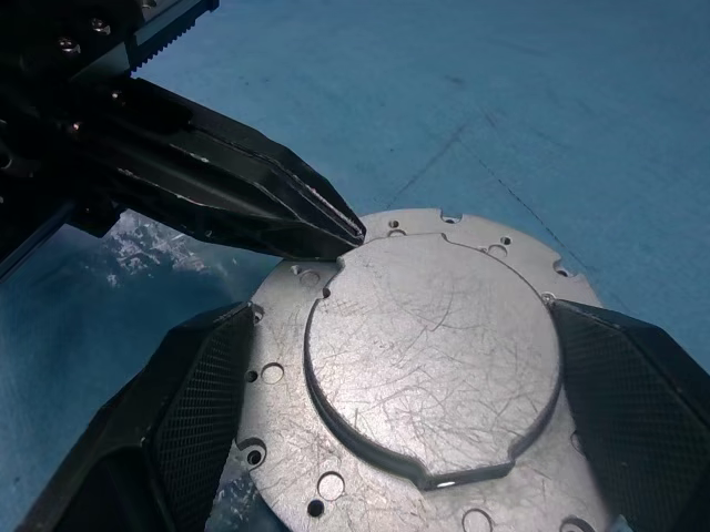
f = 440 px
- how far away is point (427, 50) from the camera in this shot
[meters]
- About 0.282 m
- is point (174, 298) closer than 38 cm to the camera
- Yes
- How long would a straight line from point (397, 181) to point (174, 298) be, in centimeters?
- About 10.6 cm
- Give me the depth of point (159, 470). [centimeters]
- About 5.9 cm
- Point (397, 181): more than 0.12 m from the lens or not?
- Yes
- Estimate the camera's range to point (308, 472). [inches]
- About 3.2 in
